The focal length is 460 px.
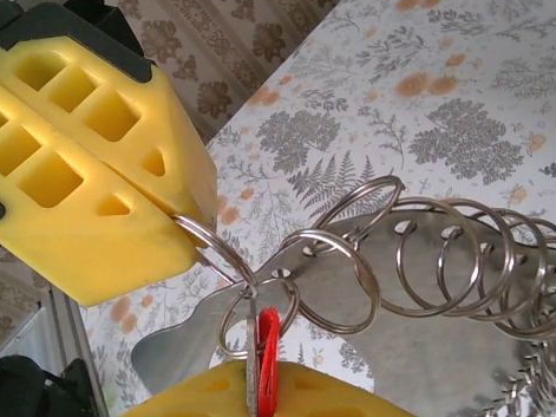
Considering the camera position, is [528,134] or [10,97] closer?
[10,97]

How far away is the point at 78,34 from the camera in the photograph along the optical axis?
0.349ft

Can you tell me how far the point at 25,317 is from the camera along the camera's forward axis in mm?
800

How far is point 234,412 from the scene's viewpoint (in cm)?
7.0

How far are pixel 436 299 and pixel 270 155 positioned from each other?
528 millimetres

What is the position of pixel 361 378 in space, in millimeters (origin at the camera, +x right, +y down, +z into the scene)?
(72, 147, 402)

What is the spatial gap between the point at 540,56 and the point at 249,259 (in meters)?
0.384

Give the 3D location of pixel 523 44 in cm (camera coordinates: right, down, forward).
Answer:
(26.6, -17.8, 51.0)

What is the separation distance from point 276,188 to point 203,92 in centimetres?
29.2

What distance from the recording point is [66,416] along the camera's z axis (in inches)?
20.63

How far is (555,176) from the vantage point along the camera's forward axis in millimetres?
407

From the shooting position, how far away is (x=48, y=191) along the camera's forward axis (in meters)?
0.094

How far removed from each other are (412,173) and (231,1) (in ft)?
1.508

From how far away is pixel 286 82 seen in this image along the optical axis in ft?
2.436

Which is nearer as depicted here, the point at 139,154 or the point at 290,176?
the point at 139,154

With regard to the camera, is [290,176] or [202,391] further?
[290,176]

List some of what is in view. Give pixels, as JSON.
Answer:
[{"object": "flat grey metal plate", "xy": [392, 382]}, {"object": "thin chain", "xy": [504, 405]}, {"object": "keyring", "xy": [427, 264]}, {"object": "red key", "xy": [266, 354]}]

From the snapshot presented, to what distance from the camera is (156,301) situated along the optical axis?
0.618 m
